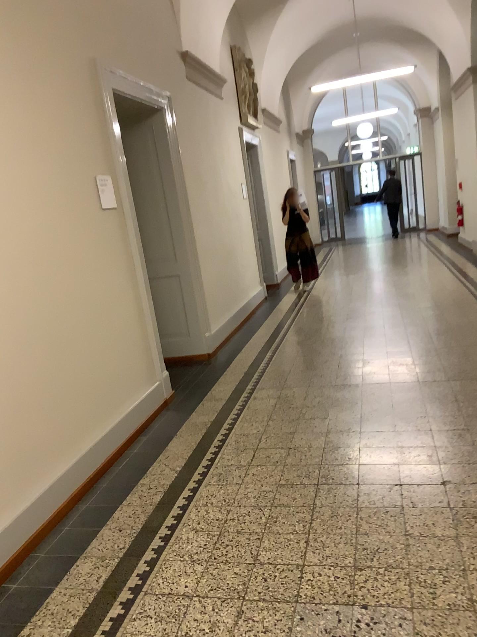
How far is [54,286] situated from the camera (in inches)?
114

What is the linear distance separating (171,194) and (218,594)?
367 cm

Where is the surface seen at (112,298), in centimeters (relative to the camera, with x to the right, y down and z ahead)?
(-85, -12, 354)

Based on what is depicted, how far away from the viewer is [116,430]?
11.0ft

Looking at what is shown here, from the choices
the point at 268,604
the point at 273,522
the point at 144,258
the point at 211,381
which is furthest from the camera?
the point at 144,258

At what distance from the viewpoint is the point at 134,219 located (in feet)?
12.9

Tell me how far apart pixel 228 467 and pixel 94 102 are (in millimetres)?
2517

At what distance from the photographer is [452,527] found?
2.20 metres

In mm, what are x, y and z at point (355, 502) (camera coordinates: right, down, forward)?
(537, 862, 2455)

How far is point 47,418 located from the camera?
108 inches

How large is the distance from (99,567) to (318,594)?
949 mm

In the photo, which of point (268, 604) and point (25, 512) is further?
point (25, 512)

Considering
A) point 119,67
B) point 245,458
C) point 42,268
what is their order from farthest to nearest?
1. point 119,67
2. point 245,458
3. point 42,268

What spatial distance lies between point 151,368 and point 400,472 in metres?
2.05

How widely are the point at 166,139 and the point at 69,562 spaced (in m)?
3.69

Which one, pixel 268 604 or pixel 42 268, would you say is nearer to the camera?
pixel 268 604

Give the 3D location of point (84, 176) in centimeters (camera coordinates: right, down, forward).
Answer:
(-98, -88, 333)

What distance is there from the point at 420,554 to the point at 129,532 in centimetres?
129

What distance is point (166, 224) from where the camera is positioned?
194 inches

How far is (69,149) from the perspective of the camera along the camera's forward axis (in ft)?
10.5

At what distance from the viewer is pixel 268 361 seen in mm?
4793

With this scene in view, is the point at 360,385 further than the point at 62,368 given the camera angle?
Yes

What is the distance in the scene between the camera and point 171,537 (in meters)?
2.40
